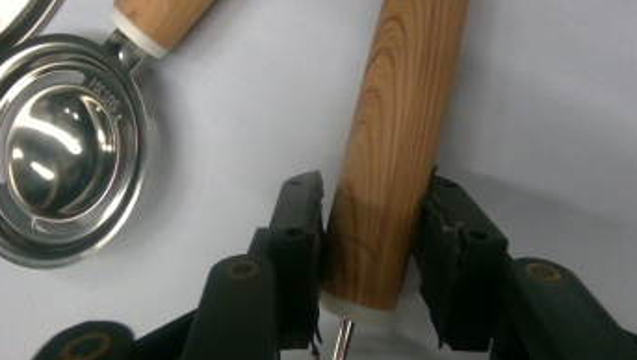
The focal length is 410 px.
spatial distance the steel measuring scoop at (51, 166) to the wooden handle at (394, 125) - 0.112 m.
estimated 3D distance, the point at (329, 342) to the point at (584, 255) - 0.072 m.
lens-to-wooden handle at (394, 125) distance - 0.084 m.
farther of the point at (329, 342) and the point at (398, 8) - The point at (329, 342).
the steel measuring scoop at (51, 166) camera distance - 0.131 m.
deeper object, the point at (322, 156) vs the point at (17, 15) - The point at (17, 15).
